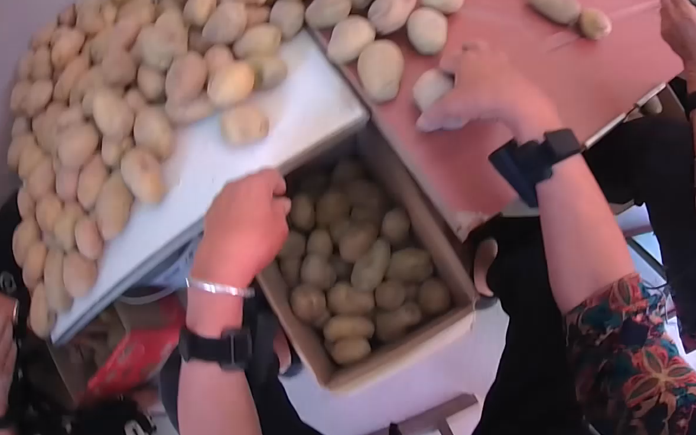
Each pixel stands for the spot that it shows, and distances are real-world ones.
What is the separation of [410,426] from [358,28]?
0.743 meters

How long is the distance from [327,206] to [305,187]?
0.219 ft

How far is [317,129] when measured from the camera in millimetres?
426

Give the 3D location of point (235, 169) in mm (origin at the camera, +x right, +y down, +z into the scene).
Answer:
(-140, -57, 430)

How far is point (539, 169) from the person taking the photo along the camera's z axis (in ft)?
0.892

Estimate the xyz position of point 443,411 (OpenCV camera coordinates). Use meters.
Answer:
(0.185, 0.418, 0.678)

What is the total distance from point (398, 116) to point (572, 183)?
0.773 feet

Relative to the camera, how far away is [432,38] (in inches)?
16.08

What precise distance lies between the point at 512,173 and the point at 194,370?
33.4 centimetres

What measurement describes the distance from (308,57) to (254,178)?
0.739 feet

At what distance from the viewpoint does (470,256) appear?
708 mm

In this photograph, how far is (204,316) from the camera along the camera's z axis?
0.261 m

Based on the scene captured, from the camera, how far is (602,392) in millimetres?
201

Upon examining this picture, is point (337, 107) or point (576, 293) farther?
point (337, 107)

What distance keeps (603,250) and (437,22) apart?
33.6 cm

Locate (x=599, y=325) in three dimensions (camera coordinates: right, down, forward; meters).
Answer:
(0.191, 0.088, 0.223)

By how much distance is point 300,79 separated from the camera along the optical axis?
44.7 centimetres

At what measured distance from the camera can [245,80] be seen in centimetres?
40.0

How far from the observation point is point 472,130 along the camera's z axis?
1.283 ft
